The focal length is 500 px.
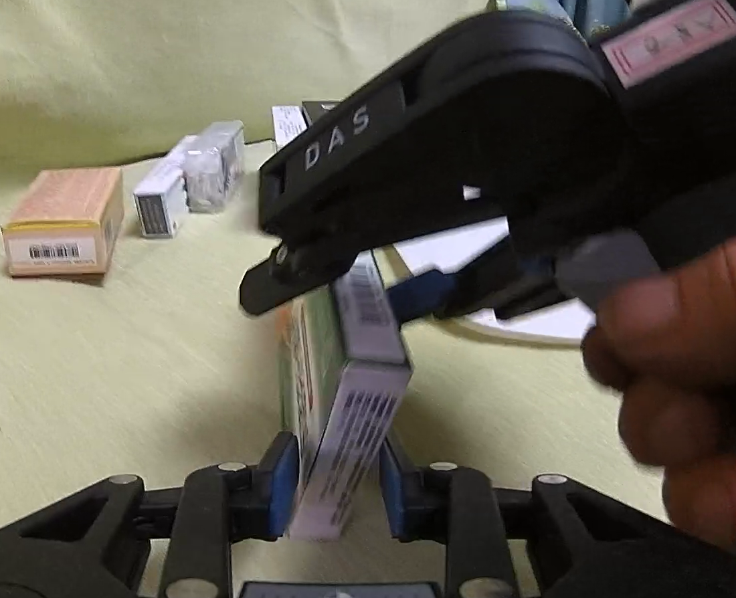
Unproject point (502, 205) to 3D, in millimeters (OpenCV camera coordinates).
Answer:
(31, -22, 111)

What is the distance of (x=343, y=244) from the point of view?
12.4 centimetres

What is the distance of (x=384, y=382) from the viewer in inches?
4.33

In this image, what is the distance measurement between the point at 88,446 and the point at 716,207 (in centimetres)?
21.9

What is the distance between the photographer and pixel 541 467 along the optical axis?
0.680 feet

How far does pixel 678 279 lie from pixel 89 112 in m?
0.511

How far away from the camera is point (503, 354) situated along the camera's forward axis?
273 millimetres

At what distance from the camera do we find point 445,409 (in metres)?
0.232

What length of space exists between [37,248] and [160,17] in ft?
0.976

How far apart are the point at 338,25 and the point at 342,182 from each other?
24.62 inches

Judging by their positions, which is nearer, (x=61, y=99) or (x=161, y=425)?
(x=161, y=425)

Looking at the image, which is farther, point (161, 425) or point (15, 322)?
point (15, 322)

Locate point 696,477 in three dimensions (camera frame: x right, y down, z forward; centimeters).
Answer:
(6.5, 3.3, 7.8)

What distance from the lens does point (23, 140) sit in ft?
1.244

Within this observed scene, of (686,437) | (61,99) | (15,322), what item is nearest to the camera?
(686,437)

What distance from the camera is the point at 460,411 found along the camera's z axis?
0.759 feet

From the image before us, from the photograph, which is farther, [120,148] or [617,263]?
[120,148]

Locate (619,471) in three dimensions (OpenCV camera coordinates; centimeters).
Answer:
(12.2, 8.1, 20.9)

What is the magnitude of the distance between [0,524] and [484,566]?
16.9 centimetres

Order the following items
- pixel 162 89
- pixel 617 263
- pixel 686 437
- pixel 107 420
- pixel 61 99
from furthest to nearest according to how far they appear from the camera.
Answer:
1. pixel 162 89
2. pixel 61 99
3. pixel 107 420
4. pixel 617 263
5. pixel 686 437

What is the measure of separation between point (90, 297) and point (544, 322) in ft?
0.916

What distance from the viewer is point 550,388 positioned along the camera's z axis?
0.830ft

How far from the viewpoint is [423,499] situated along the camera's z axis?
0.324ft
